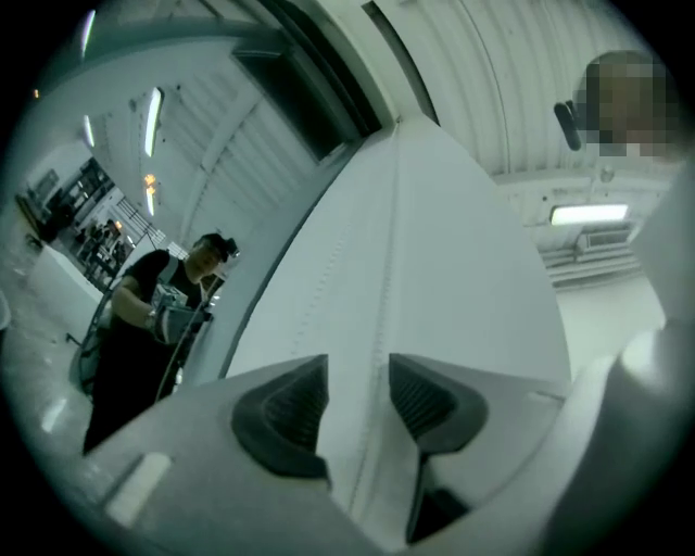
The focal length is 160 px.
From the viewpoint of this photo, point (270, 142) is 1281 mm away.
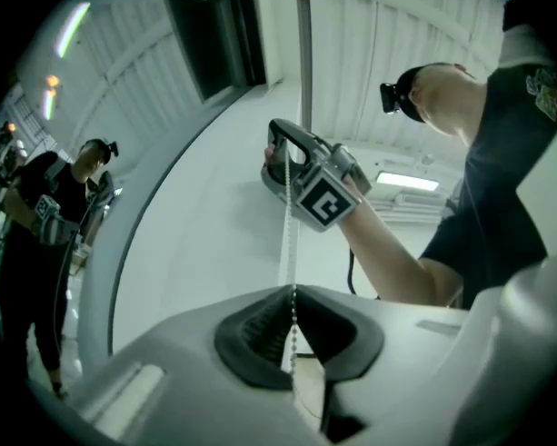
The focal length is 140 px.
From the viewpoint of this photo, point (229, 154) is 306 mm away.
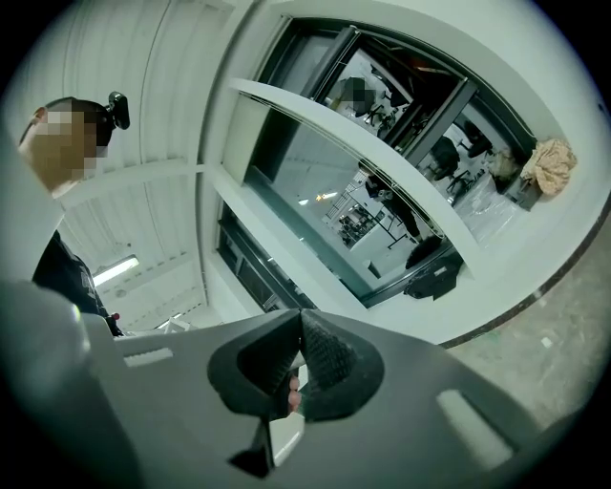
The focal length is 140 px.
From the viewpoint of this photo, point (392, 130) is 1016 mm away.
